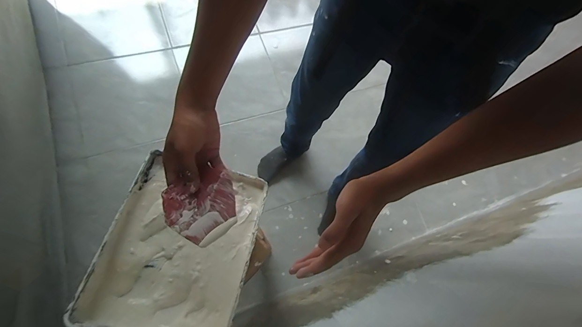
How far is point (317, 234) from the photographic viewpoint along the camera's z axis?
1078mm

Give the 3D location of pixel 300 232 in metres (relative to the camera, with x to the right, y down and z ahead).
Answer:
(0.037, 0.267, 1.083)

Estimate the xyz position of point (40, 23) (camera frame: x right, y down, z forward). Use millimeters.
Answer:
(-917, -513, 1023)

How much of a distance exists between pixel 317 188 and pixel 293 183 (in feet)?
0.332

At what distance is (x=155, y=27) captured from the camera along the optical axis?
1.580m

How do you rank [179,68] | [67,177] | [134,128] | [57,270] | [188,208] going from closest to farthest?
[188,208]
[57,270]
[67,177]
[134,128]
[179,68]

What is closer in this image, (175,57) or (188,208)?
(188,208)

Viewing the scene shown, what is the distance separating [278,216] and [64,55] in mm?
1010

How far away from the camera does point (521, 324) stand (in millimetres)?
376

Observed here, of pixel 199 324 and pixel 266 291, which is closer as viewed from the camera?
pixel 199 324

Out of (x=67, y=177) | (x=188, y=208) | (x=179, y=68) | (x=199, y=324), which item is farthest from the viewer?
(x=179, y=68)

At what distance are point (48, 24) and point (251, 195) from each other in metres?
1.082

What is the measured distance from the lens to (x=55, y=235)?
74.1cm

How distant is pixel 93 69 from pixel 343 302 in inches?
47.91

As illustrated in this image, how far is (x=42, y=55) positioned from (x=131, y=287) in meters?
0.961

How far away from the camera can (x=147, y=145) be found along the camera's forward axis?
1.041 meters

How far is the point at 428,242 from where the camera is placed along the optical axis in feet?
3.289

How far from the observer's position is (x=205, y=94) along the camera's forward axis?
380 millimetres

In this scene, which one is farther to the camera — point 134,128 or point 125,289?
point 134,128

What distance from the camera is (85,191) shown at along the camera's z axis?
94.1 cm

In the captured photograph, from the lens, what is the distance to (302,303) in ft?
2.680

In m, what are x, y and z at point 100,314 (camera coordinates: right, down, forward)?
(-0.358, 0.284, 0.528)

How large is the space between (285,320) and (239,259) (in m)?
0.259
